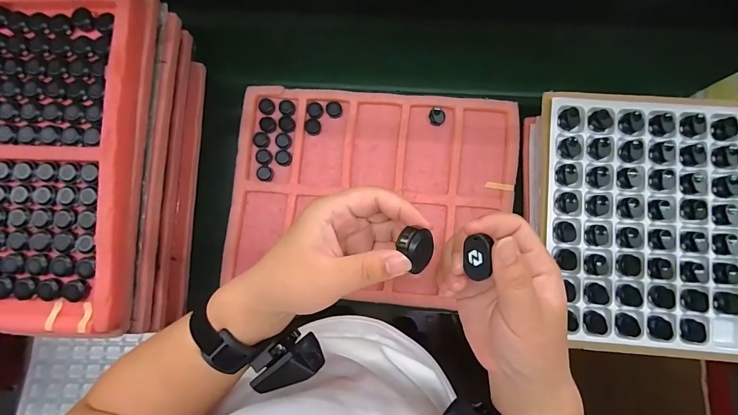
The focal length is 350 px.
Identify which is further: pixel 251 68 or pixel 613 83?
pixel 251 68

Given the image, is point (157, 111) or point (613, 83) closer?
point (157, 111)

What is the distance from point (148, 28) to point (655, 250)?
80.5 centimetres

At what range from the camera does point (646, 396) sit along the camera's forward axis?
29.90 inches

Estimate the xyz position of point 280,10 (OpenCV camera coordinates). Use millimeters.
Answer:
(-234, -519, 915)

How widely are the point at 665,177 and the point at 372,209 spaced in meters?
0.502

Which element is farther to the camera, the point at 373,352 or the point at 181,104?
the point at 181,104

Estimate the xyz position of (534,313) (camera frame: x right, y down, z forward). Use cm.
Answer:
(9.9, 6.3, 20.7)

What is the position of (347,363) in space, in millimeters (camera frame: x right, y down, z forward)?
(-20, 150, 333)

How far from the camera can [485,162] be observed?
629 mm

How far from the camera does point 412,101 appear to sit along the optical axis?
2.074 ft

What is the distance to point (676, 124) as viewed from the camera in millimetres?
510

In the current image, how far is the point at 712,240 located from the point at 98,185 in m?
0.853

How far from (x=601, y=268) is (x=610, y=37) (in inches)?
16.72

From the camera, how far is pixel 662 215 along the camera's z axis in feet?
1.624

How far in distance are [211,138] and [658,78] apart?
1.020m

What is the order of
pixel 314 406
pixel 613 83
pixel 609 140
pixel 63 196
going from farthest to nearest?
pixel 613 83 > pixel 609 140 > pixel 63 196 > pixel 314 406

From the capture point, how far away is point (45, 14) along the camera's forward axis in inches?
18.93

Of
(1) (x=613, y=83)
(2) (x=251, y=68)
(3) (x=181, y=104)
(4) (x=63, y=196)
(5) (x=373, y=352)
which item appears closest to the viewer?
(5) (x=373, y=352)

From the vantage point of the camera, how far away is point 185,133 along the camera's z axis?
0.607 metres

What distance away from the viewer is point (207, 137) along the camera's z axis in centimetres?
96.8

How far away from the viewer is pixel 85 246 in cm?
45.8

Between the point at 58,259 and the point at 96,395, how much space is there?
264 mm
